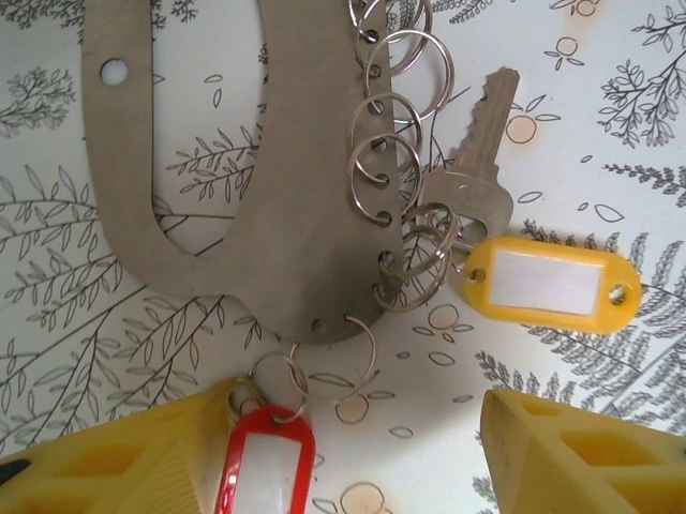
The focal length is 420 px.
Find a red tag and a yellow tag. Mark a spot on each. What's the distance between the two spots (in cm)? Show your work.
Red tag: at (258, 423), depth ≈ 10.7 cm
Yellow tag: at (532, 283), depth ≈ 11.0 cm
Difference in the image plane ≈ 8.0 cm
Depth difference = 11.0 - 10.7 = 0.3 cm
Straight-line distance = √(difference in the image plane² + depth difference²) = √(8.0² + 0.3²) = 8.0 cm
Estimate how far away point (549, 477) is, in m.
0.064
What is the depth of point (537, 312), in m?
0.109
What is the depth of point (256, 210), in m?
0.113
